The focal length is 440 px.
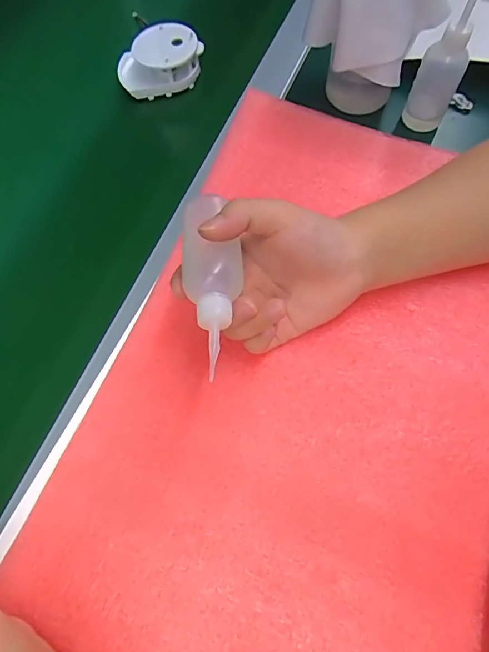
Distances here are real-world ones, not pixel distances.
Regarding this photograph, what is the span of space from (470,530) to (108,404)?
24.1 cm

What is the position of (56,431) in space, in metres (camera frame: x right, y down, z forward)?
(-0.129, 0.073, 0.300)

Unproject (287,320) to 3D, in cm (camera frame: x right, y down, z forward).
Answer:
(2.9, -0.4, 30.0)

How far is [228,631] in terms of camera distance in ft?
0.799

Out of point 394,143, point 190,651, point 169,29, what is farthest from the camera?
point 169,29

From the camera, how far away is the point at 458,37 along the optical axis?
0.329 meters

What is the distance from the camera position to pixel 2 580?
0.837 feet

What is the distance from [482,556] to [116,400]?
24.6cm

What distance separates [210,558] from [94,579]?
0.069 metres

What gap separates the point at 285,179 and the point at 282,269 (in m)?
0.125

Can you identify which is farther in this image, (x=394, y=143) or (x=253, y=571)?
(x=394, y=143)

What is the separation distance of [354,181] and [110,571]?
336 mm

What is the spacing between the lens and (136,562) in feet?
0.845

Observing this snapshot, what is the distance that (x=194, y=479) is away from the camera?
276 mm

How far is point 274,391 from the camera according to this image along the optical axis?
0.298 meters

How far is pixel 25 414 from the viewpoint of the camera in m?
0.581

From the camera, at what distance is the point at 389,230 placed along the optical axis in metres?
0.285

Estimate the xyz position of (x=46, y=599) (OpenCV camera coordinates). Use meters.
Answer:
(-0.114, 0.158, 0.251)

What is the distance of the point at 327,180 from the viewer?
367 millimetres

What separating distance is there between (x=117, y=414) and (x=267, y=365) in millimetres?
107

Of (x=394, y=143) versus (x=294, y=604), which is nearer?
(x=294, y=604)

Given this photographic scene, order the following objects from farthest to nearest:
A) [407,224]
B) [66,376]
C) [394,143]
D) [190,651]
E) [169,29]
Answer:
[66,376] > [169,29] > [394,143] > [407,224] > [190,651]

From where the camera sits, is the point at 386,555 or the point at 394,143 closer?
the point at 386,555
